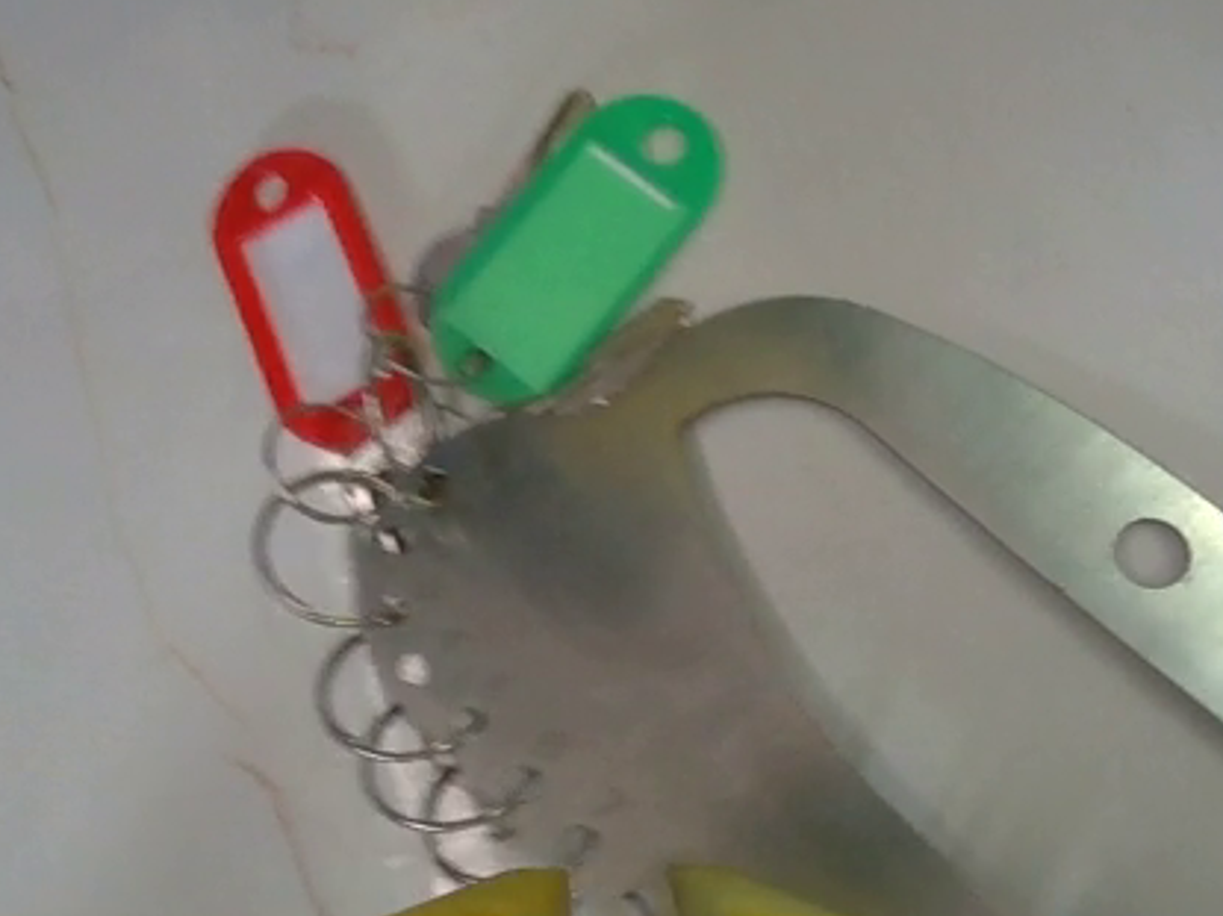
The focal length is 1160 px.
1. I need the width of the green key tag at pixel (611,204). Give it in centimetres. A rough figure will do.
2 centimetres
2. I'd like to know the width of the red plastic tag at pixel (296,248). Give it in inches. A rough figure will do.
1 inch
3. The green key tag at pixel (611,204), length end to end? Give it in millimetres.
48 millimetres
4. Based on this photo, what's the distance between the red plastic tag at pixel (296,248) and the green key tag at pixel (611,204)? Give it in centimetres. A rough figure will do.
5 centimetres
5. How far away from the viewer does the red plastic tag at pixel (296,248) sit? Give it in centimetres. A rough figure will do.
17 centimetres
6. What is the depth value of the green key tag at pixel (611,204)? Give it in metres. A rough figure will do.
0.16 metres
